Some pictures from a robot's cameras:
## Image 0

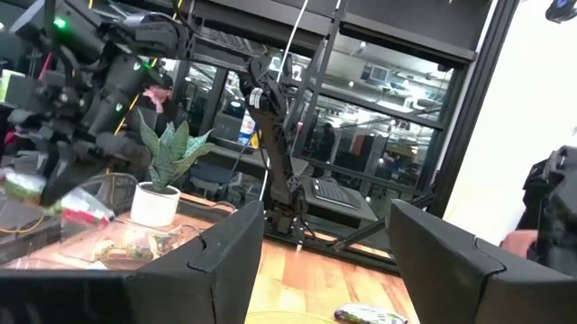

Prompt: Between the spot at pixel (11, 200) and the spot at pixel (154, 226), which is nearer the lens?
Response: the spot at pixel (11, 200)

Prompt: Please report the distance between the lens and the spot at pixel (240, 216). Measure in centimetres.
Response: around 9.0 cm

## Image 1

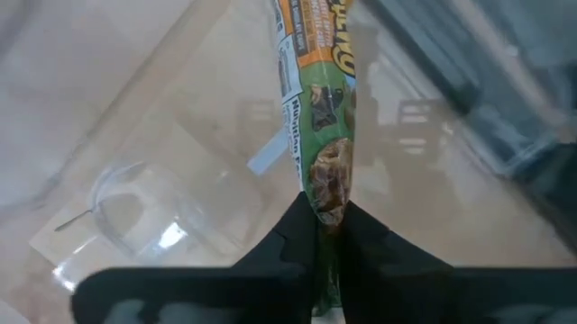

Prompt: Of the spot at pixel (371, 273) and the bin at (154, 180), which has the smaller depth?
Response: the spot at pixel (371, 273)

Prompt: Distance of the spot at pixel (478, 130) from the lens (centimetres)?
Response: around 15.5 cm

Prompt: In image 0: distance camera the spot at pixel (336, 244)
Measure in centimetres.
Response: around 79.7 cm

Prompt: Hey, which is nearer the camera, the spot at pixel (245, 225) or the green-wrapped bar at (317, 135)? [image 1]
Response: the green-wrapped bar at (317, 135)

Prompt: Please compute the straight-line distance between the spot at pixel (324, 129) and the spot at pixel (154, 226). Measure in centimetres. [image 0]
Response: around 256.6 cm

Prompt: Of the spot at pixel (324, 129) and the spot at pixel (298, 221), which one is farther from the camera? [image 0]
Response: the spot at pixel (324, 129)

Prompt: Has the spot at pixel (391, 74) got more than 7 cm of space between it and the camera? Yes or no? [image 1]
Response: yes

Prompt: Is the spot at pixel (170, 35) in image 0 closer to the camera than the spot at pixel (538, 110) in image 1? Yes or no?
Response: no

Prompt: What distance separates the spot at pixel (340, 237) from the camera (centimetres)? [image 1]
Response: around 8.4 cm

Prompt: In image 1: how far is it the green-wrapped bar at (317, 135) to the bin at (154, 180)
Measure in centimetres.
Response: around 12.0 cm

